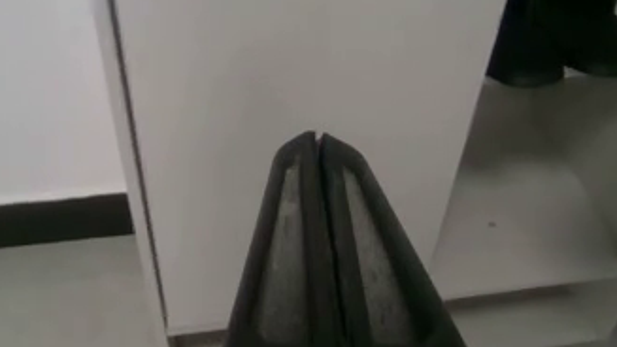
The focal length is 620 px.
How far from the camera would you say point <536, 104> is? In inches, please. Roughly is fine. Close to 32in.
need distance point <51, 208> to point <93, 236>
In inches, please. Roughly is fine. Close to 3in.
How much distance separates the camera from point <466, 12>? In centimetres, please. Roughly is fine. Roughly 39cm from the viewpoint.
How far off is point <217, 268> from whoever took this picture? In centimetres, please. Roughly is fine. I'd say 48cm.
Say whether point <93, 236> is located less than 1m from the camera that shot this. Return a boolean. True
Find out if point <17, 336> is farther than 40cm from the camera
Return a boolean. True
